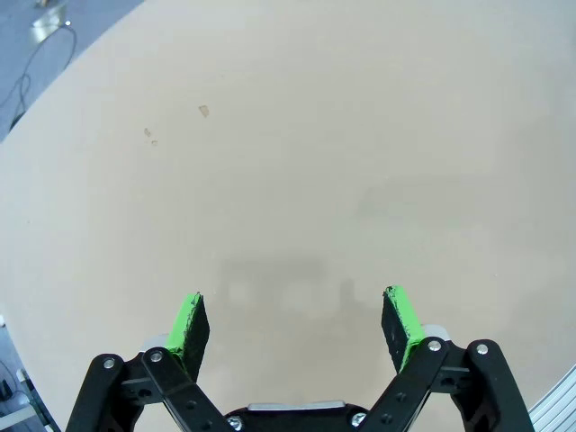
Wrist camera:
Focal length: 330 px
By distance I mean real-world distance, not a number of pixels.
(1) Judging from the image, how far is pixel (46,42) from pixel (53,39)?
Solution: 2.7 inches
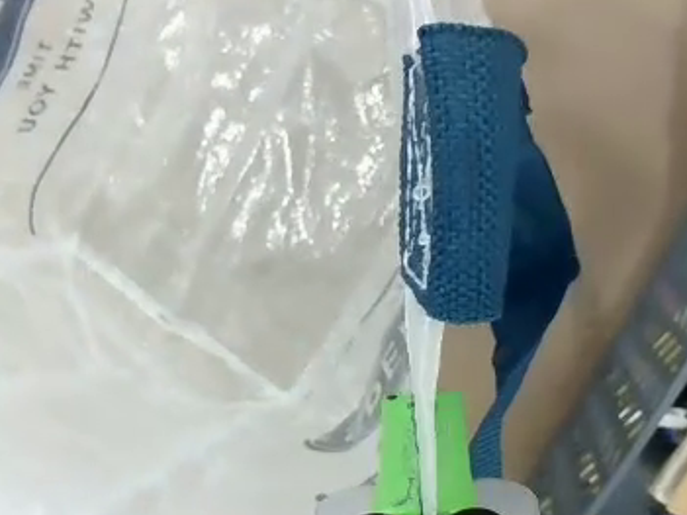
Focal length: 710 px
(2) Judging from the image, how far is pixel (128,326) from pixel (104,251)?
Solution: 1.9 inches
